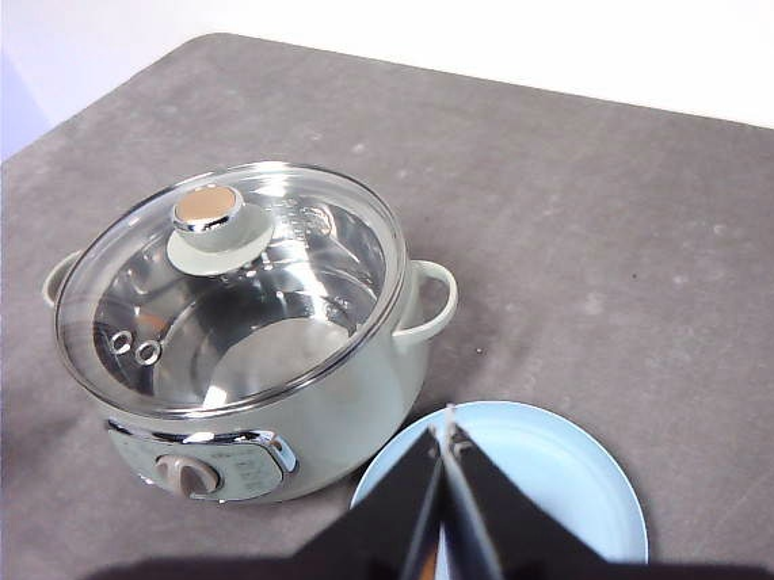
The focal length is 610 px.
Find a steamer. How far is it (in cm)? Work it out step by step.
Pixel: (344, 399)
Edge pixels: (110, 438), (398, 222)
Size in pixels = √((398 - 110)² + (438 - 222)²) = 360 px
Actual size ≈ 24.2 cm
Distance from the camera = focal length × actual size / size in pixels = 610 × 24.2 / 360 = 41.0 cm
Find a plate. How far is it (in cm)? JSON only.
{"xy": [575, 476], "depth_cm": 44.5}
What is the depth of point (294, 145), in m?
0.766
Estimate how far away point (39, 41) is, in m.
1.227
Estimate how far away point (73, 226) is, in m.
0.693
